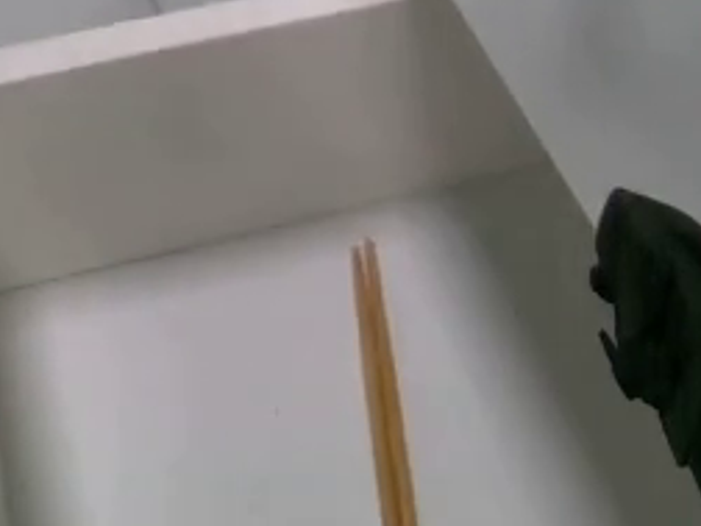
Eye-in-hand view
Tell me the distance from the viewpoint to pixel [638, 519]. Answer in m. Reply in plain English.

Looks like 0.386 m.

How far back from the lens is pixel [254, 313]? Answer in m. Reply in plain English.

Somewhere near 0.421 m.

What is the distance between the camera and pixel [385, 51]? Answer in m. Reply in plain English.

Approximately 0.368 m.

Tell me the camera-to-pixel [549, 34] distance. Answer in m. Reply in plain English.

Depth: 0.261 m.

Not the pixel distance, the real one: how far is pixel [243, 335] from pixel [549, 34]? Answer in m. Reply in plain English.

Best guess: 0.210 m.

